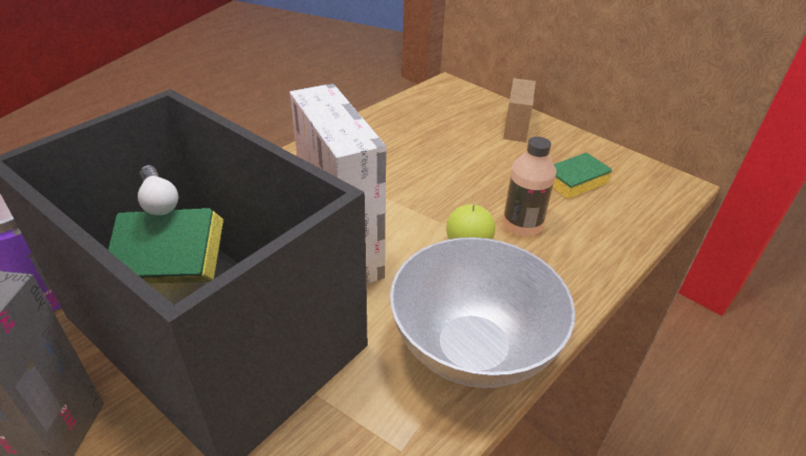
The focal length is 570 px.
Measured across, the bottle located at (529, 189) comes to 55 millimetres.
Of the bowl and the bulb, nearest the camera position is the bulb.
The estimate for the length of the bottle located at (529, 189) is 143 millimetres.
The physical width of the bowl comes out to 194 millimetres.
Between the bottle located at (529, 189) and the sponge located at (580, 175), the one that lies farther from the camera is the sponge.
